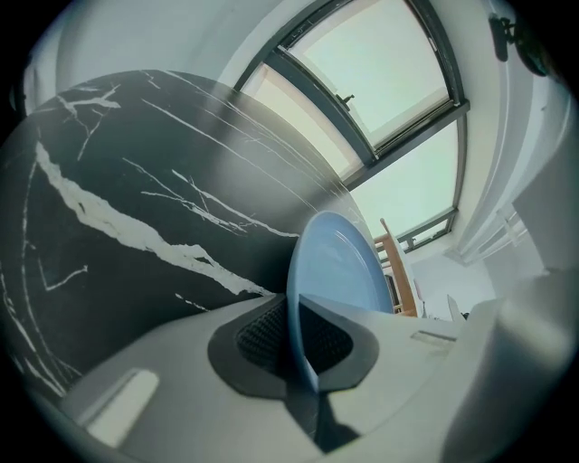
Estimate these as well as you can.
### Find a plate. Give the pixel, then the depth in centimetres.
(x=342, y=267), 18 cm

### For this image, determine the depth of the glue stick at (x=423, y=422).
I can't find the glue stick in this picture.

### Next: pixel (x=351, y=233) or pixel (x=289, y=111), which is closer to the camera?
pixel (x=351, y=233)

